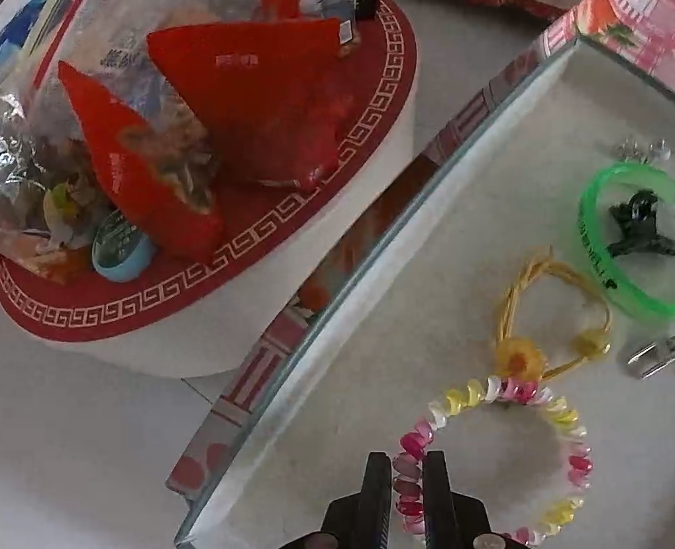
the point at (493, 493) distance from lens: 12.1 cm
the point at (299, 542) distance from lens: 7.2 cm
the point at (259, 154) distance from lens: 37.2 cm
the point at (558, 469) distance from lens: 11.9 cm
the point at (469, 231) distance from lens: 16.2 cm
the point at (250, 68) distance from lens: 29.5 cm
